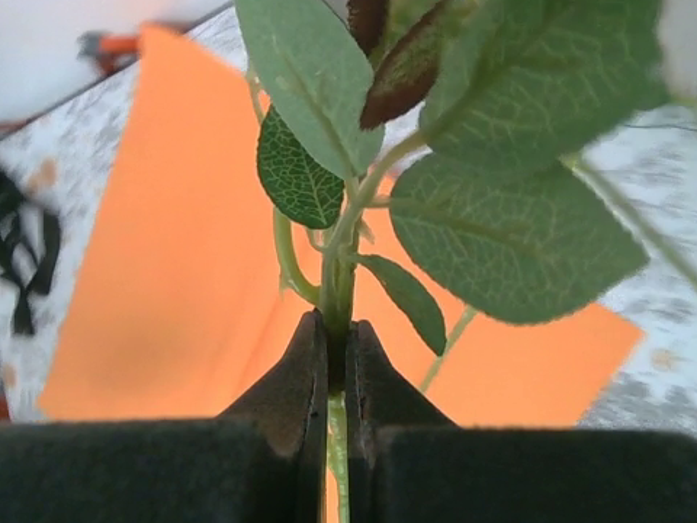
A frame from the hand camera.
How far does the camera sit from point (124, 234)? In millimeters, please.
668
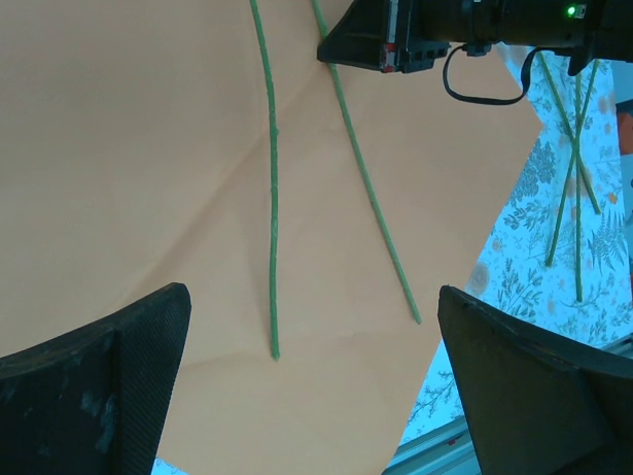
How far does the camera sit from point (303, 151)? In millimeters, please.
356
